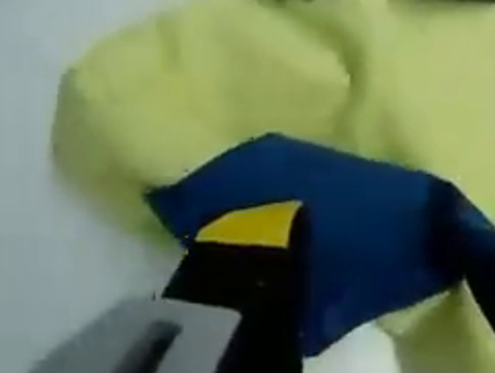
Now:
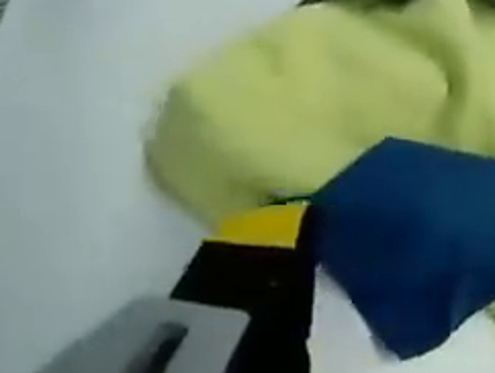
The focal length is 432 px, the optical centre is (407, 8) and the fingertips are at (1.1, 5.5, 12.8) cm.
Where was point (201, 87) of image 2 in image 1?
[88, 73]
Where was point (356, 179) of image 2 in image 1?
[227, 176]
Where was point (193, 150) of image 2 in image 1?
[80, 138]
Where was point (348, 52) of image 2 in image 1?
[248, 42]
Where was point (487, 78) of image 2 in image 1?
[395, 73]
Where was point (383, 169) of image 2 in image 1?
[256, 167]
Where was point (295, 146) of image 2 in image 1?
[173, 139]
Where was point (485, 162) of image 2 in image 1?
[370, 166]
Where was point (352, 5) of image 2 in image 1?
out of view
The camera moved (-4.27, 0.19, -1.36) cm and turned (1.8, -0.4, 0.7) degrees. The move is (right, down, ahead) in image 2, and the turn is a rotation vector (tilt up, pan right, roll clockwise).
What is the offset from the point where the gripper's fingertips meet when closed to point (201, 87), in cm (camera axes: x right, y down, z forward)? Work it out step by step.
In image 1: (88, 73)
Lens distortion: too large to triangulate
Depth by eye: about 14.3 cm
Right of the camera: about -7.5 cm
Down from the camera: about 2.8 cm
Offset = (right, down, depth) - fingertips = (-7.5, 2.8, 14.3) - (1.1, 5.5, 12.8) = (-8.6, -2.7, 1.5) cm
Would the fingertips close on that exact spot? no
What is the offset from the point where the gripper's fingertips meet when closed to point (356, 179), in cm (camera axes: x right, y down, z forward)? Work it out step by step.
In image 1: (227, 176)
Lens distortion: too large to triangulate
Depth by eye: about 14.5 cm
Right of the camera: about -1.8 cm
Down from the camera: about 6.1 cm
Offset = (right, down, depth) - fingertips = (-1.8, 6.1, 14.5) - (1.1, 5.5, 12.8) = (-2.9, 0.6, 1.7) cm
Would the fingertips close on that exact spot? no
